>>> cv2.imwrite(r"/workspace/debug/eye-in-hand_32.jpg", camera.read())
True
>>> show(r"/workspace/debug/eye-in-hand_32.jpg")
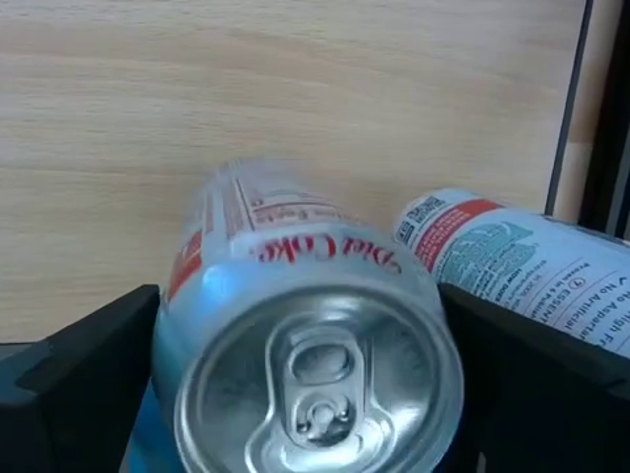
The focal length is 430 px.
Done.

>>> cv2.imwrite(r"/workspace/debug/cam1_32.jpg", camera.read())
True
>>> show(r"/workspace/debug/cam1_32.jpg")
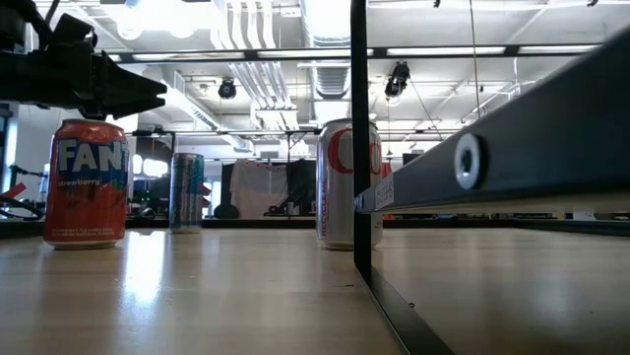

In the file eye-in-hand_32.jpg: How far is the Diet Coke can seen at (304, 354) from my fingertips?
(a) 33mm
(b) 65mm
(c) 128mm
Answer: (a) 33mm
